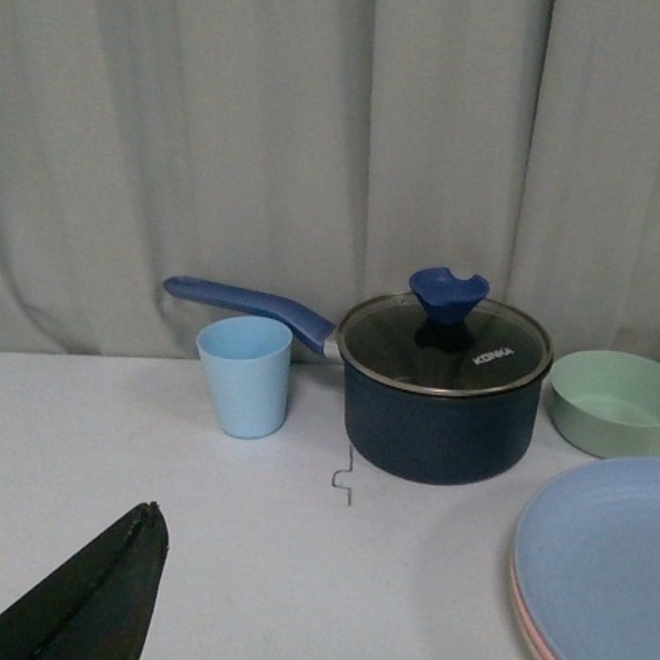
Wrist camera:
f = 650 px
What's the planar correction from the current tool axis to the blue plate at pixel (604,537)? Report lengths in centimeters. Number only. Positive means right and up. 16.0, -24.8
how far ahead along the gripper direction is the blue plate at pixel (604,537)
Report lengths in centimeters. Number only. 24.7
